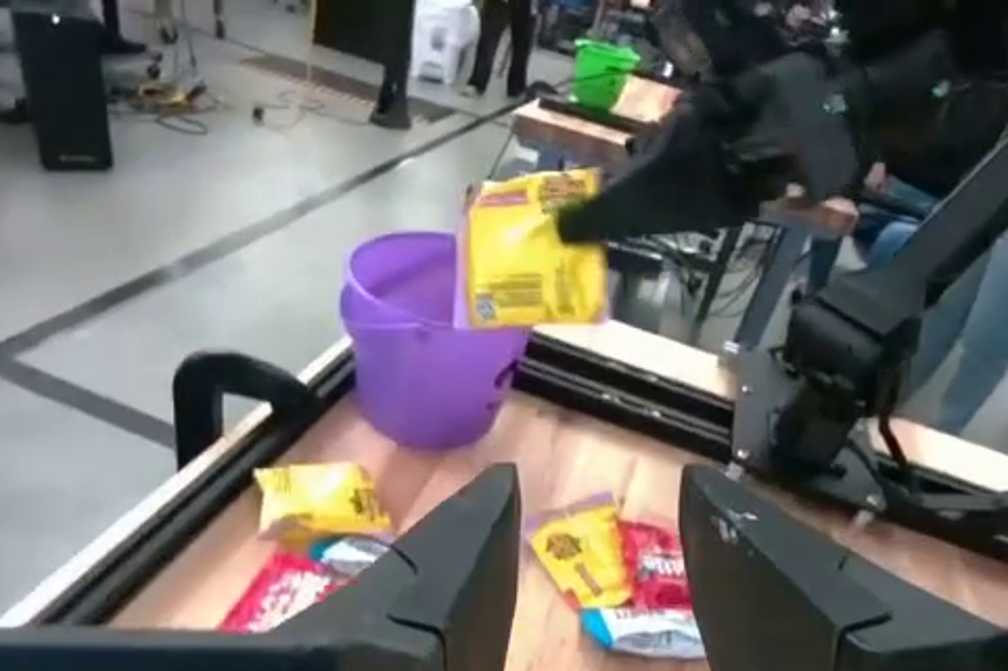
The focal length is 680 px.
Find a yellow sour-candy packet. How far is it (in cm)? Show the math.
Location: (571, 531)
Edge pixels: (543, 562), (621, 547)
Apparent size = √((621 − 543)² + (562 − 547)²) = 79 px
Real size ≈ 5.4 cm
Distance = focal length × real size ÷ apparent size = 680 × 5.4 ÷ 79 = 46.5 cm
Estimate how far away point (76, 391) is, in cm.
168.6
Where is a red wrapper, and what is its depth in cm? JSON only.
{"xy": [293, 584], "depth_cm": 37.0}
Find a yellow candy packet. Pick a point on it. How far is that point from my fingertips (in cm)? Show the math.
Where the fingertips would meet: pixel (608, 500), depth ≈ 11.0 cm
Yellow candy packet: pixel (530, 279), depth ≈ 32.1 cm
Forward = object depth − fingertip depth = 32.1 − 11.0 = 21.1 cm
Right of the fingertips ≈ -1.8 cm
Down from the fingertips ≈ -6.8 cm
Straight-line distance = √(forward² + right² + down²) = √(21.1² + (-1.8)² + (-6.8)²) = 22.2 cm
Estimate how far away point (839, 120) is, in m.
0.248
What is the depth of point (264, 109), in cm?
383.9
